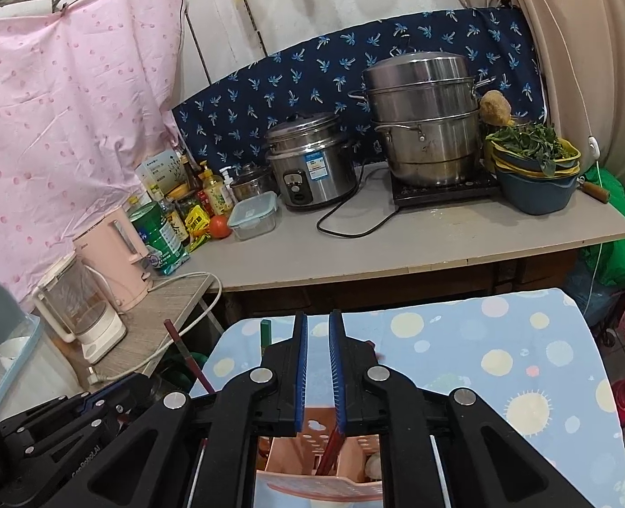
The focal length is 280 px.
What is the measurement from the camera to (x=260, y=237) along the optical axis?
79.5cm

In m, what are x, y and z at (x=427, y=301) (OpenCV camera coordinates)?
(0.280, 0.116, 0.635)

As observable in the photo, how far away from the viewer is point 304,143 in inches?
28.49

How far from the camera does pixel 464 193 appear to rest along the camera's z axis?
590mm

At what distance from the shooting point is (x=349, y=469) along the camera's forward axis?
19.8 cm

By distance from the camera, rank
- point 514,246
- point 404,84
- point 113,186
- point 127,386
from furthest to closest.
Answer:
1. point 113,186
2. point 404,84
3. point 514,246
4. point 127,386

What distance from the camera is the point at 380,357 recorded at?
39.3 cm

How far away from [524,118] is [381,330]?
81.8cm

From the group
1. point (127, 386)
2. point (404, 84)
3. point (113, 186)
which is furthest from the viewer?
point (113, 186)

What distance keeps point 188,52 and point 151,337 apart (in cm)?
117.4

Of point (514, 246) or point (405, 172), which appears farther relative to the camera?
point (405, 172)

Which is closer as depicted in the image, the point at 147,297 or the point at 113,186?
the point at 147,297

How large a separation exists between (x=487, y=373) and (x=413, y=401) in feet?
1.10

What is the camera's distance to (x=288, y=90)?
2.889ft

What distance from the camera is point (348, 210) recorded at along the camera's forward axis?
2.491 ft

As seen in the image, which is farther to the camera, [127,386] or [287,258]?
[287,258]

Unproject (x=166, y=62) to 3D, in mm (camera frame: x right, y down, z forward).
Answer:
(-619, -802, 853)

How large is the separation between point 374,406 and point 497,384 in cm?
33.2

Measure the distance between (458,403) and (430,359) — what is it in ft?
1.11

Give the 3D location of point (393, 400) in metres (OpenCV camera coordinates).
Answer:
(0.022, 0.039, 0.066)

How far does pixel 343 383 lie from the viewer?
77 mm

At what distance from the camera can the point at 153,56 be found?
78.2 centimetres

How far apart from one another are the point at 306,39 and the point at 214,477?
117.8 centimetres
